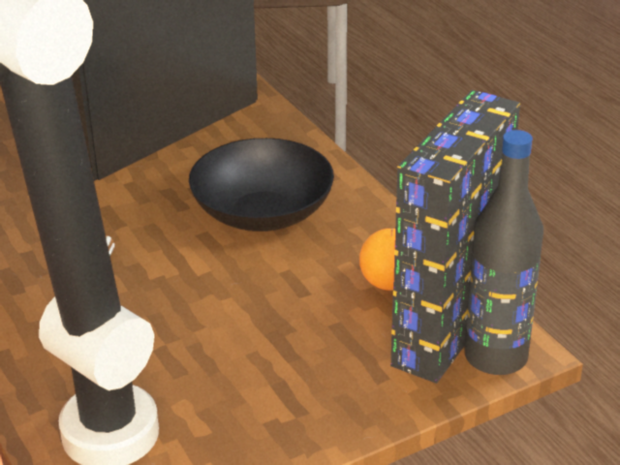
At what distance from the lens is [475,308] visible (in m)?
1.44

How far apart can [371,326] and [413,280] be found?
16.8 centimetres

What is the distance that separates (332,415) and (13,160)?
713 mm

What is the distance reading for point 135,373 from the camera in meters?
1.32

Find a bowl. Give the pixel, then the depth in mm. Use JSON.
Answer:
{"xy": [261, 183], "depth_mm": 1799}

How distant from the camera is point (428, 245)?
1362 millimetres

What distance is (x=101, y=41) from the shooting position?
1.72 meters

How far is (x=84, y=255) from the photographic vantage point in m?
1.22

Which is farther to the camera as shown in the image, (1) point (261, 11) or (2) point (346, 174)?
(1) point (261, 11)

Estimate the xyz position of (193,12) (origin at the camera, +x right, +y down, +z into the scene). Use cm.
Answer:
(-16.8, -31.7, 182.1)

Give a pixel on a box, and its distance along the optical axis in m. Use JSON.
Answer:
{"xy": [443, 231], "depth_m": 1.341}

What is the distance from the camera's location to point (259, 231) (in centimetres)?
168.2

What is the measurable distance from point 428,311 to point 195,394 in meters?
0.29

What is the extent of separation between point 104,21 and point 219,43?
8.99 inches

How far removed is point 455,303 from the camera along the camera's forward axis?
1440mm

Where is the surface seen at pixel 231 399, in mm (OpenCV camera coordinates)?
(-90, 191, 1449)

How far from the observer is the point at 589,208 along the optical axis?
3176 mm

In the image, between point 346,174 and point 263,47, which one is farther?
point 263,47

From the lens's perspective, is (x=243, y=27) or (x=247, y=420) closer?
(x=247, y=420)
